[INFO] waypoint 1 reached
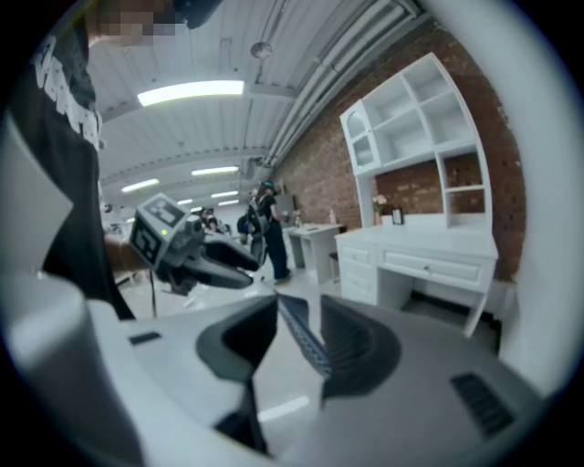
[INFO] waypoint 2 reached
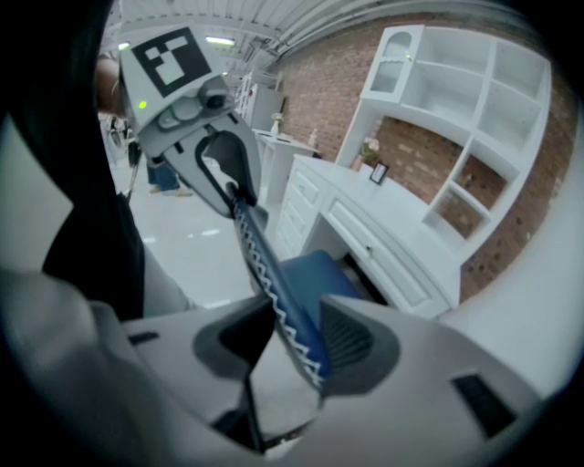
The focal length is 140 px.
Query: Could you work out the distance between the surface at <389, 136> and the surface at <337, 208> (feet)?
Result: 2.9
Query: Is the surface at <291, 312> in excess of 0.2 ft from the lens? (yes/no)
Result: yes
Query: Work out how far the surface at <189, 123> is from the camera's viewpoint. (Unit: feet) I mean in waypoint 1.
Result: 5.4
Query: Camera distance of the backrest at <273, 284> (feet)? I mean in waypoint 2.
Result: 0.3
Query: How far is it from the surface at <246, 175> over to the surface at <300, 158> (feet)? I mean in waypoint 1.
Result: 8.7
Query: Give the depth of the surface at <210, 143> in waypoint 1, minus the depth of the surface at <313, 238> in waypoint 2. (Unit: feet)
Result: 5.4
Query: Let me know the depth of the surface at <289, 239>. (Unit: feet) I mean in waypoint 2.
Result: 3.3
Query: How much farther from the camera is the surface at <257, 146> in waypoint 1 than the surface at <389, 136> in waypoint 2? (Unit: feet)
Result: 7.5
